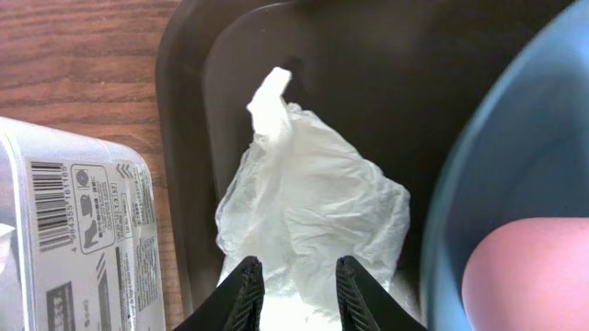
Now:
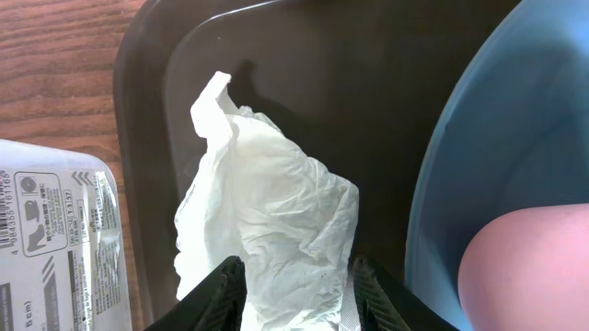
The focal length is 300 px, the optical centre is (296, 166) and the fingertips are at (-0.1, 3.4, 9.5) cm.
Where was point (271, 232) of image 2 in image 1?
[323, 233]
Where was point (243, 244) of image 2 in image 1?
[292, 244]
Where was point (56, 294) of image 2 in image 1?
[107, 292]
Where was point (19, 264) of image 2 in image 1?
[78, 261]
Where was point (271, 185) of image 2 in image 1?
[327, 186]
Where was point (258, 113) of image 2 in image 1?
[306, 111]
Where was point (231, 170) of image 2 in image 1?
[284, 169]
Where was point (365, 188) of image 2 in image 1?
[414, 192]
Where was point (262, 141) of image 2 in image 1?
[319, 140]
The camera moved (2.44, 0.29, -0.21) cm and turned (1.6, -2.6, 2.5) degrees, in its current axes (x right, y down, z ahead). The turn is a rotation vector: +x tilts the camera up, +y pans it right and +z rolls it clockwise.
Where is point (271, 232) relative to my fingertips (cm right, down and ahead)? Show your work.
Same point in image 1: (323, 233)
Lens distortion: small
With the camera's turn undone = (323, 233) rotated by (-1.6, 2.6, -2.5) degrees = (340, 241)
Disparity in x = 340 − 271 = 69 px
Pixels from centre = 340 − 296 = 44 px
Depth = (focal length × move right − pixels from centre × move ahead) / disparity = (300 × 2.44 − 44 × (-0.21)) / 69 = (732 − (-9.24)) / 69 = 741.24 / 69 = 10.7 cm
Right of the camera = (x − centre x) × depth / focal length = (271 − 296) × 10.7 / 300 = -0.9 cm
Down from the camera = (y − centre y) × depth / focal length = (232 − 166) × 10.7 / 300 = 2.4 cm
From the fingertips = (right, down, depth) − fingertips = (-0.9, 2.4, 10.7) − (-0.1, 3.4, 9.5) = (-0.8, -1.0, 1.2) cm
Is that point where the fingertips would close? maybe
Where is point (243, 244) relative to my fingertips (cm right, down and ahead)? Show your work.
Same point in image 1: (292, 244)
Lens distortion: small
With the camera's turn undone = (292, 244) rotated by (-1.6, 2.6, -2.5) degrees = (309, 253)
Disparity in x = 309 − 243 = 66 px
Pixels from centre = 309 − 296 = 13 px
Depth = (focal length × move right − pixels from centre × move ahead) / disparity = (300 × 2.44 − 13 × (-0.21)) / 66 = (732 − (-2.73)) / 66 = 734.73 / 66 = 11.1 cm
Right of the camera = (x − centre x) × depth / focal length = (243 − 296) × 11.1 / 300 = -2.0 cm
Down from the camera = (y − centre y) × depth / focal length = (244 − 166) × 11.1 / 300 = 2.9 cm
From the fingertips = (right, down, depth) − fingertips = (-2.0, 2.9, 11.1) − (-0.1, 3.4, 9.5) = (-1.9, -0.5, 1.6) cm
Is that point where the fingertips would close? no
